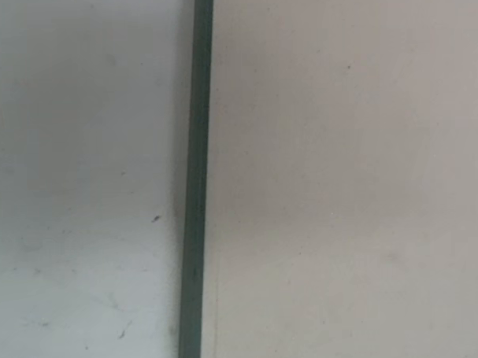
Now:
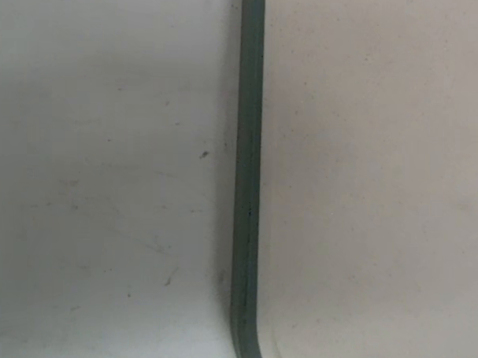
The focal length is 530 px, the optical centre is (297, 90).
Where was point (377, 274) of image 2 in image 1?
[313, 320]
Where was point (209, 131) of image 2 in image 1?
[159, 197]
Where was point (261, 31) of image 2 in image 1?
[208, 106]
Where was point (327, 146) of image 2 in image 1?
[268, 207]
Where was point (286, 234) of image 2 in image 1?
[229, 287]
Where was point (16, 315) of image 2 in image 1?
out of view
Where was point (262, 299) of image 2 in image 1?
[207, 347]
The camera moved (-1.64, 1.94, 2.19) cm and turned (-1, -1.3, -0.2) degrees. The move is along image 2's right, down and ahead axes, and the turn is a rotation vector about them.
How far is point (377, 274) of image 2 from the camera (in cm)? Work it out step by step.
Same point in image 1: (313, 320)
Lens distortion: small, but non-square pixels can throw off triangulation
Depth ≈ 17.4 cm
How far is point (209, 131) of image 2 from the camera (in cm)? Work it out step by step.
Same point in image 1: (159, 197)
Lens distortion: small, but non-square pixels can throw off triangulation
Depth ≈ 16.2 cm
